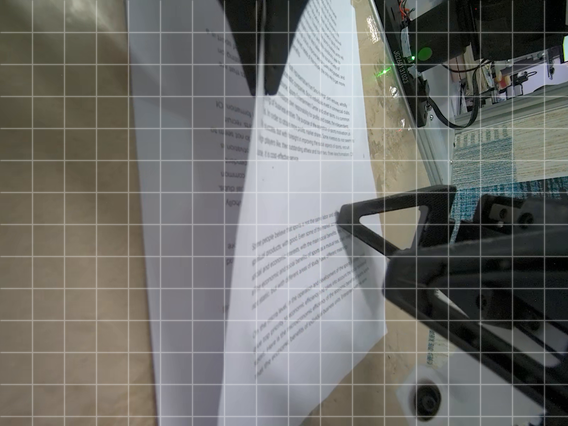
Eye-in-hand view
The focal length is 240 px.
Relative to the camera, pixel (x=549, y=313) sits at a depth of 99 mm.
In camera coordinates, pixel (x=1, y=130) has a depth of 60 mm.
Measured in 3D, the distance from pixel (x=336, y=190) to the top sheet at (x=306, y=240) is 52 mm.
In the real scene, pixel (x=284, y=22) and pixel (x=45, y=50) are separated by 73 mm, point to point.
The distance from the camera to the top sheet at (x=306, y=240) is 156 mm.
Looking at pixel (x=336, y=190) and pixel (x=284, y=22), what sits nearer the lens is pixel (x=284, y=22).
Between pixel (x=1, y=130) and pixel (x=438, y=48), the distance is 413 mm.
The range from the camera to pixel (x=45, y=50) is 68 mm.
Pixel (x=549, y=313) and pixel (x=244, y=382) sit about 123 mm from each other.
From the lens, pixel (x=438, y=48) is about 320 mm away.
